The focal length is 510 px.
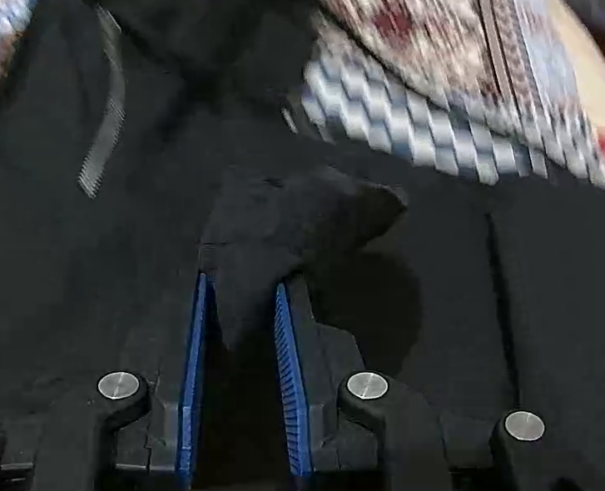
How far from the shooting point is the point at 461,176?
0.975 feet

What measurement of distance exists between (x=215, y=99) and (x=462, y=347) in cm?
19.4

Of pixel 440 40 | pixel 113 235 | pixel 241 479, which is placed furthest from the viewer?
pixel 440 40

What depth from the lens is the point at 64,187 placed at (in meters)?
0.267

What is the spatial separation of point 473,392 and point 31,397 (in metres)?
0.206

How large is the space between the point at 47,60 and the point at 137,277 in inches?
6.86

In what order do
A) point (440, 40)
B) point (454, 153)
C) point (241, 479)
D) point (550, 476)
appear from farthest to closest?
1. point (440, 40)
2. point (454, 153)
3. point (241, 479)
4. point (550, 476)

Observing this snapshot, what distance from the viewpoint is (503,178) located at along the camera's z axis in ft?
0.822

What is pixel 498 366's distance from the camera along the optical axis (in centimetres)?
23.8

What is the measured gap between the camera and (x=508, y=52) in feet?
1.309

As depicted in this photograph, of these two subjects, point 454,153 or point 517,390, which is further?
point 454,153

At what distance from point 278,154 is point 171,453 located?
0.225 metres

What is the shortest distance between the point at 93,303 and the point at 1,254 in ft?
0.218

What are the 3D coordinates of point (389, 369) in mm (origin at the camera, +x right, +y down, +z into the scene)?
(42, 59, 236)

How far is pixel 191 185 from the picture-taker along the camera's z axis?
0.893 feet

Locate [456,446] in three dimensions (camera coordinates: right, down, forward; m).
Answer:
(0.025, 0.033, 0.075)

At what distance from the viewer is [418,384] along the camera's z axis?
0.232 metres

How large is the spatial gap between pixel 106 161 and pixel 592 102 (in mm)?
390

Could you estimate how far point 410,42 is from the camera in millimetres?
401

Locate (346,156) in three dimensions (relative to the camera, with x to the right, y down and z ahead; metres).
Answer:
(0.025, -0.049, 0.286)

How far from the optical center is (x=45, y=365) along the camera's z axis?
8.81 inches

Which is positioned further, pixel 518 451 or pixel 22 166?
pixel 22 166

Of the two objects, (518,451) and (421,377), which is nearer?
(518,451)
